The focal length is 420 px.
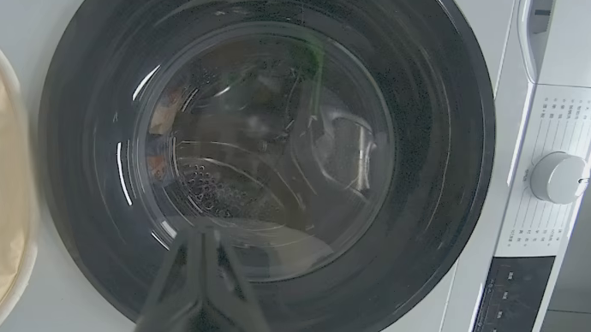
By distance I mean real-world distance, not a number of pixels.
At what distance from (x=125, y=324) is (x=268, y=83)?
360 millimetres

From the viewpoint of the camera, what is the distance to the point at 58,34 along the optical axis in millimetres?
430

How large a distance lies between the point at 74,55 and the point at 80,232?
197mm

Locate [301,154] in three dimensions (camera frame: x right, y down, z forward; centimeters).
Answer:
(0.5, -1.3, 49.8)

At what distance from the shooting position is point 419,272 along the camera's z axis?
0.48 meters

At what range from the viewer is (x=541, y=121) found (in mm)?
491

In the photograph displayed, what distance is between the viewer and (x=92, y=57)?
0.41 m

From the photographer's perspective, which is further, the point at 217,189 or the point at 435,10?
the point at 217,189

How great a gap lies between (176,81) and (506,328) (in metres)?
0.50

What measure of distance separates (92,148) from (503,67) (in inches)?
17.24

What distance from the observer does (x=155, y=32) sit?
43.2cm

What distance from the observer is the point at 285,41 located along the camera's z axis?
0.47m

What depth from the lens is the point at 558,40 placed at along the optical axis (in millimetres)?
472

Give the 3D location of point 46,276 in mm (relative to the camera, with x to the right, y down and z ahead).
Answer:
(-326, 146, 491)

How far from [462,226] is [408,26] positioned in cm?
20.9

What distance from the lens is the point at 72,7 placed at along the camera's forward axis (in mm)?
425

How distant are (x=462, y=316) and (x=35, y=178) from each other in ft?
1.78

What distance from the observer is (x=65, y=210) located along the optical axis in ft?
1.42

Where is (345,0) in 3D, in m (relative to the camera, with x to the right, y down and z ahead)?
(0.046, -0.162, 0.435)
